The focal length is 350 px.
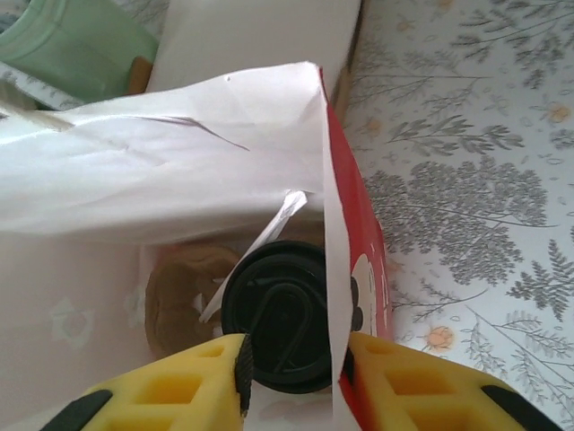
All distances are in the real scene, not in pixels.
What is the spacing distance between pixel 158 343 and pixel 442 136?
11.28 inches

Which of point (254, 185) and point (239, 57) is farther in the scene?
point (239, 57)

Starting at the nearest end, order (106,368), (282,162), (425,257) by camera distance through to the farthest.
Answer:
(282,162)
(106,368)
(425,257)

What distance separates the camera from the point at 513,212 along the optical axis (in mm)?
282

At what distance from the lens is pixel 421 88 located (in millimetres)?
316

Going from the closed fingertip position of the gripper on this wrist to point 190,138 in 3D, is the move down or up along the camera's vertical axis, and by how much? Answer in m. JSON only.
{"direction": "up", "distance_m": 0.065}

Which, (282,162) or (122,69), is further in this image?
(122,69)

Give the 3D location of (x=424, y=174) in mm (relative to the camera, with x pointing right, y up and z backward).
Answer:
(118, 36, -306)

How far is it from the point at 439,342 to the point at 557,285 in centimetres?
9.9

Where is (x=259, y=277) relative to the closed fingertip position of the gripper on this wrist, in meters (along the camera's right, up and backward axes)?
(-0.017, 0.003, -0.093)

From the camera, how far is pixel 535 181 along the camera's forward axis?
28.0cm

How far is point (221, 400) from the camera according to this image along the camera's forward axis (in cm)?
6.1

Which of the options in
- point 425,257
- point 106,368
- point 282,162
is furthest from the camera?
point 425,257

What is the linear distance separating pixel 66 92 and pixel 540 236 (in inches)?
17.58

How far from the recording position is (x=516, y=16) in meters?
0.299

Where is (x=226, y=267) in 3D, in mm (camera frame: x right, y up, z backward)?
(-50, -41, -276)

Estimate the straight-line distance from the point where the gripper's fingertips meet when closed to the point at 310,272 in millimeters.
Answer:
86

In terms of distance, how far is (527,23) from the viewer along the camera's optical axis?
29.6 centimetres

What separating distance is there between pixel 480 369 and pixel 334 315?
0.875 ft

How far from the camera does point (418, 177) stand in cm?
30.8

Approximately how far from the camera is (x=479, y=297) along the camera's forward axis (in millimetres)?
282

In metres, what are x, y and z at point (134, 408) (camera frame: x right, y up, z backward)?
(-0.026, -0.032, -0.058)

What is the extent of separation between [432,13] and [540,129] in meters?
0.142

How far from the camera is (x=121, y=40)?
32.8 centimetres

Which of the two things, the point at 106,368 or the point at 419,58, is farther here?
the point at 419,58

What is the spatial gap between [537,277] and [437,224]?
8.4 centimetres

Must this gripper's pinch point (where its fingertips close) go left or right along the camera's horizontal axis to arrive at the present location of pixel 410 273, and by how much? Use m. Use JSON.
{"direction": "right", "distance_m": 0.102}
